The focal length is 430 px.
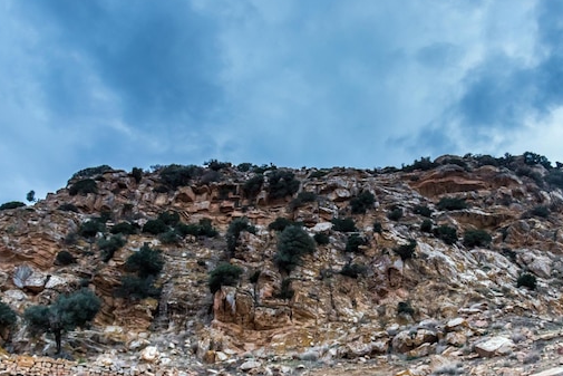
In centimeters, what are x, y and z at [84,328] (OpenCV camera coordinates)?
(-829, 592, 1831)

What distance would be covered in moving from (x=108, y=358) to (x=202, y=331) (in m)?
4.27

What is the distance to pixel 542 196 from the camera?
35903mm

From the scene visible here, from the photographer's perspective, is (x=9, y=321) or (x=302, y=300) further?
(x=302, y=300)

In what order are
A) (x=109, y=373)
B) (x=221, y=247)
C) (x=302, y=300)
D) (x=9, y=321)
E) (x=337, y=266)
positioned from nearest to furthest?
1. (x=109, y=373)
2. (x=9, y=321)
3. (x=302, y=300)
4. (x=337, y=266)
5. (x=221, y=247)

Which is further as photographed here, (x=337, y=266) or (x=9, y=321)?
(x=337, y=266)

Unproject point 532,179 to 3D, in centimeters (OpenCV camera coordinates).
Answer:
(2310, -80, 3945)

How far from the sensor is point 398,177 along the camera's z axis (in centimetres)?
4162

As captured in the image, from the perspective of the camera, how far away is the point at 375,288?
22.4 m

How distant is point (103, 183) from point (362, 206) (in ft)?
76.2

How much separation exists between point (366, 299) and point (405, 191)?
1930 cm

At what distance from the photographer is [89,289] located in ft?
69.1

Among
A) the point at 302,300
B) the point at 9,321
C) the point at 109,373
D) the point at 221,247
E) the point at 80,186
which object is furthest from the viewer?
the point at 80,186

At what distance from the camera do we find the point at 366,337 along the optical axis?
56.7 ft

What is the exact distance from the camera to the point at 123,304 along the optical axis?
21226mm

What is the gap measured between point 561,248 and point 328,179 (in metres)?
19.3

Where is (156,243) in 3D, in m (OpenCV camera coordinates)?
(-8.02, 3.60, 28.01)

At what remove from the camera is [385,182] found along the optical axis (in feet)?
133

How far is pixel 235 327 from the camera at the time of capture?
18.9 meters

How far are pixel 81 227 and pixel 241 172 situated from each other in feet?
62.9

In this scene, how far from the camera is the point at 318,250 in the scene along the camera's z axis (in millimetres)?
25553

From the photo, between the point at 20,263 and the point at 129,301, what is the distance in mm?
7496
